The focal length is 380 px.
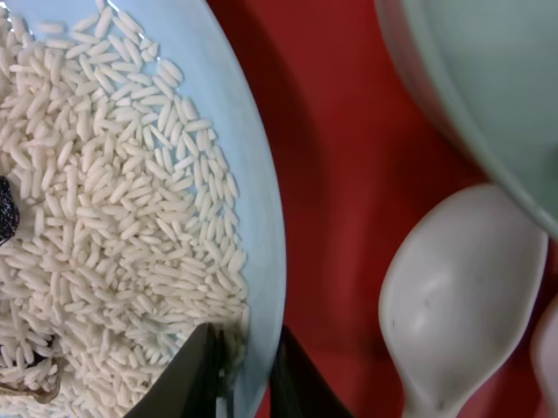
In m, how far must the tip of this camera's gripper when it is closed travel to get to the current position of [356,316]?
0.03

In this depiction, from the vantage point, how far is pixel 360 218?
0.10 m

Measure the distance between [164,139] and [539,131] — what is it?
8.3 cm

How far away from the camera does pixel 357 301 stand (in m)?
0.10

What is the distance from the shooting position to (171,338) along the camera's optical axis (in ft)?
0.30

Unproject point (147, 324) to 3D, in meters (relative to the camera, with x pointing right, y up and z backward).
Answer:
(-0.033, -0.029, -0.092)

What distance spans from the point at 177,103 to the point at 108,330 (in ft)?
0.20

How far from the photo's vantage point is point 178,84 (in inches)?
3.02

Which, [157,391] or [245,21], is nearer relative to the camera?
[157,391]

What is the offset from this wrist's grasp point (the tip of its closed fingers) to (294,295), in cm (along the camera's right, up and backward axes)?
(1.3, 1.1, -0.7)

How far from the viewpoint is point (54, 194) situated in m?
0.09

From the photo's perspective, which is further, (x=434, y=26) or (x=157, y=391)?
(x=434, y=26)

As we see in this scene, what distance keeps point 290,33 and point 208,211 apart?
44 mm

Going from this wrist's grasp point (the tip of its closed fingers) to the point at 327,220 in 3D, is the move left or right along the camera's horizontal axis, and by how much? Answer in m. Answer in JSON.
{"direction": "right", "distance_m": 0.021}

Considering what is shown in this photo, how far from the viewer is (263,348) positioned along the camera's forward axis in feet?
0.28

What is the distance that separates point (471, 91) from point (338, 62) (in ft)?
0.10

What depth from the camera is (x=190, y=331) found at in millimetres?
91

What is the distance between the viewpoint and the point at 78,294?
0.301 ft

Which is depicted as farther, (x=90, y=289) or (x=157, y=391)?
(x=90, y=289)

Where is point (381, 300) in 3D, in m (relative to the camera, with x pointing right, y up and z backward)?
(0.025, -0.022, -0.094)

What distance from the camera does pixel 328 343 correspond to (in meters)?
0.11

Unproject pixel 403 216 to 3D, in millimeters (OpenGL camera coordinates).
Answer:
(31, -2, -96)

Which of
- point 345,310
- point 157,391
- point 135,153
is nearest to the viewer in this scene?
point 157,391

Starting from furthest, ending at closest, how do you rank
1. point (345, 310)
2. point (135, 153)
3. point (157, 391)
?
point (345, 310) → point (135, 153) → point (157, 391)

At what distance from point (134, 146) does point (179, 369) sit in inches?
1.87

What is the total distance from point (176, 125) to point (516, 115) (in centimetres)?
7.5
